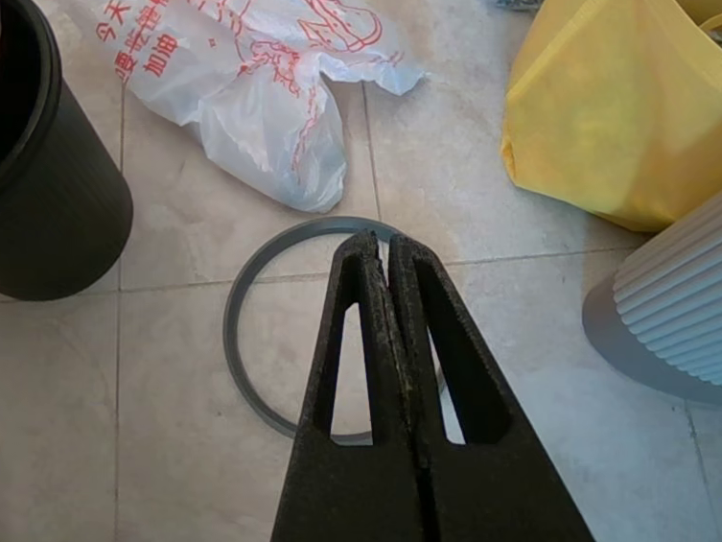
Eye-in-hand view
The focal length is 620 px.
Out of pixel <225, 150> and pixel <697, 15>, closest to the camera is pixel <697, 15>.
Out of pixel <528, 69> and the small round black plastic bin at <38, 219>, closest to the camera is the small round black plastic bin at <38, 219>.
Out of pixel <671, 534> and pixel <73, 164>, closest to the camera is pixel <73, 164>.
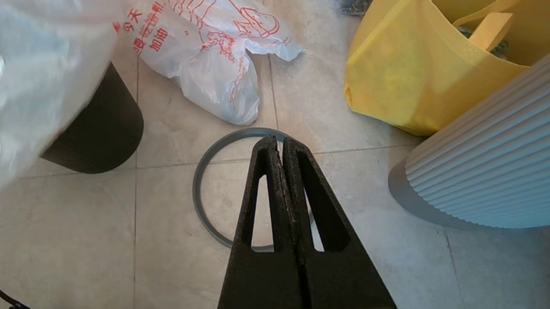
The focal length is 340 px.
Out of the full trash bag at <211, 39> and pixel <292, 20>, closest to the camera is the full trash bag at <211, 39>.
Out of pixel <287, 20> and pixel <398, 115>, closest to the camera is pixel <398, 115>.
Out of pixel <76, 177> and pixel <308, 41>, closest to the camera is pixel <76, 177>.
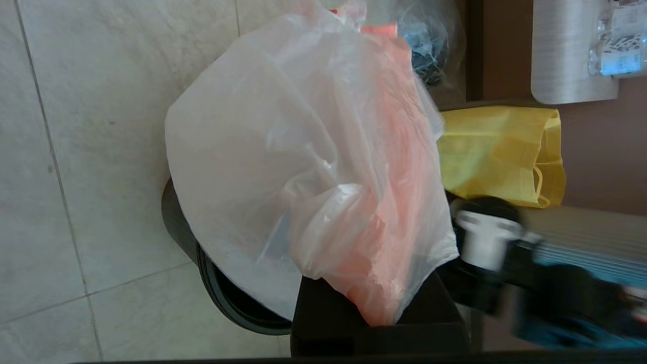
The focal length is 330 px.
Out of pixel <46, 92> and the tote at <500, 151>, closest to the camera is pixel <46, 92>.
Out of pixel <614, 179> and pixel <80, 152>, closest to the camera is pixel <80, 152>.
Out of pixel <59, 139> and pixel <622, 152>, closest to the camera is pixel <59, 139>.
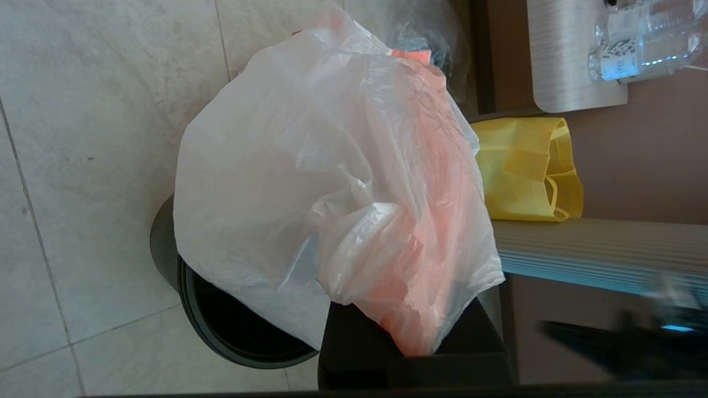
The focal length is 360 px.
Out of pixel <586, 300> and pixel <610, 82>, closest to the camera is pixel <610, 82>.
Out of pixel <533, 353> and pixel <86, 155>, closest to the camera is pixel <86, 155>.
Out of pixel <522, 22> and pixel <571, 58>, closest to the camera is pixel <571, 58>.
